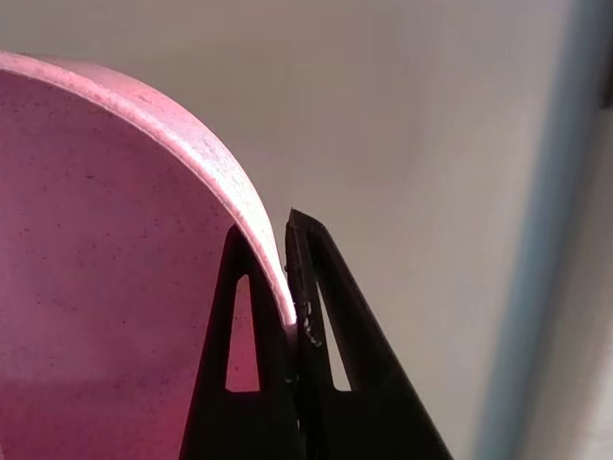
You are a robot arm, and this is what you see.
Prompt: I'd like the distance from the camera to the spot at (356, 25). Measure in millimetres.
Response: 178

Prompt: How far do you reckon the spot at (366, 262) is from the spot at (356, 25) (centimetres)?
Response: 8

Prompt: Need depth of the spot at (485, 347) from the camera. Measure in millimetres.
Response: 210

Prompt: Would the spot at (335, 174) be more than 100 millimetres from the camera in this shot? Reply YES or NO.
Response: YES

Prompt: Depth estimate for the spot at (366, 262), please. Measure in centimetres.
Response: 20

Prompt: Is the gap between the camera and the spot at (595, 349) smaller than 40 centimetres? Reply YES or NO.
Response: YES

